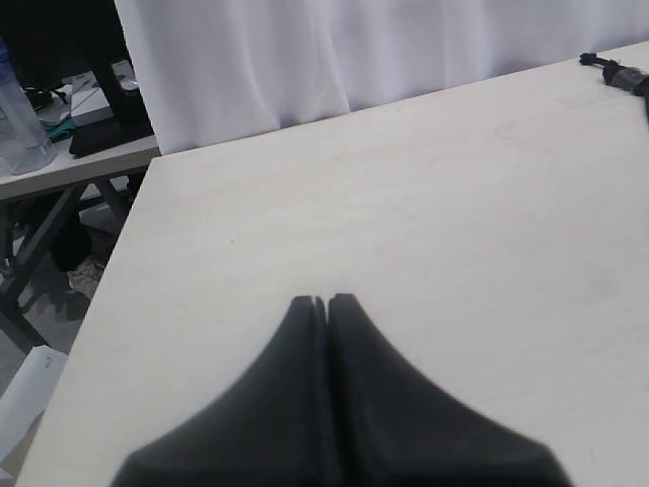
(1) Find which of the spot at pixel (x=600, y=228) and the spot at pixel (x=556, y=39) lies farther from the camera.
Solution: The spot at pixel (x=556, y=39).
(2) So how far away from us is the spot at pixel (x=340, y=285) in this picture? (in inches)
Solution: About 15.7 inches.
(3) How far does the camera sit from the spot at pixel (x=17, y=196)? (in inches)
Solution: About 29.1 inches.
(4) Say which is more distant from the camera: the spot at pixel (x=141, y=248) or the spot at pixel (x=394, y=19).
Solution: The spot at pixel (x=394, y=19).
(5) What depth does the camera see the spot at pixel (x=611, y=463) at? (in inches)
Solution: About 9.9 inches.
(6) How far is the spot at pixel (x=600, y=228) away from the spot at pixel (x=556, y=39)? (in inches)
Solution: About 14.5 inches.
